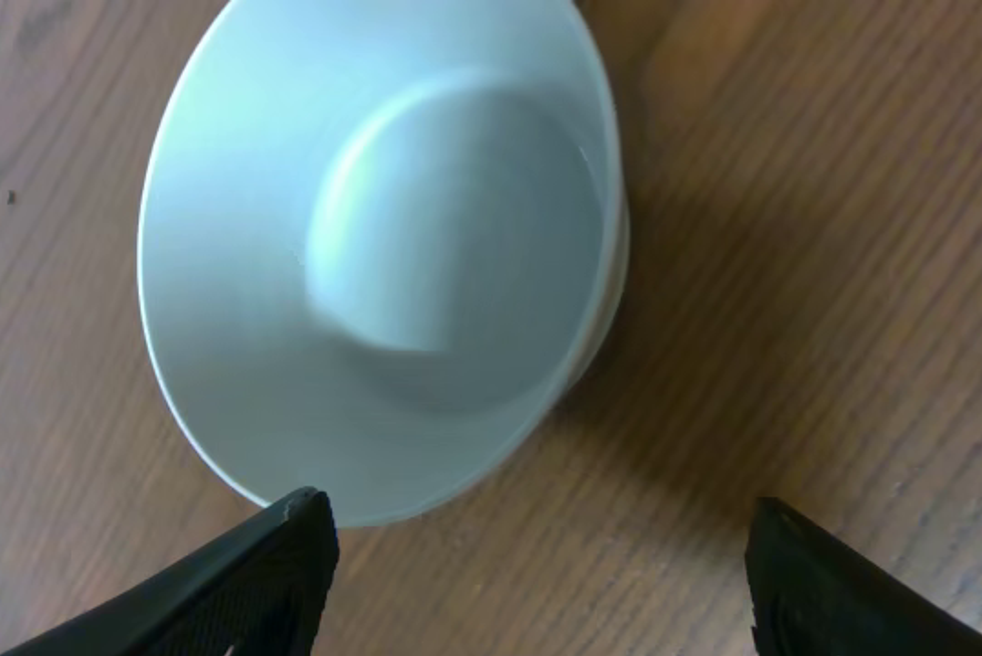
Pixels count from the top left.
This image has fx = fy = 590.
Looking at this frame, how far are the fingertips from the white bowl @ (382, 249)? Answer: 4 inches
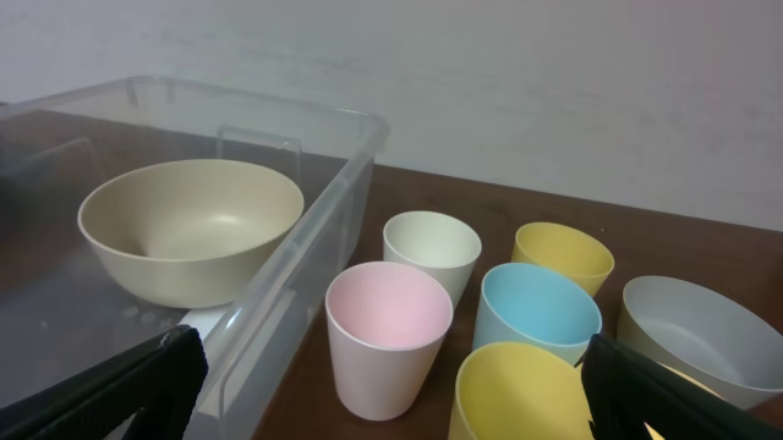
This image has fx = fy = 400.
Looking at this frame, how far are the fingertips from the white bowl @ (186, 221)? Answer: 13 inches
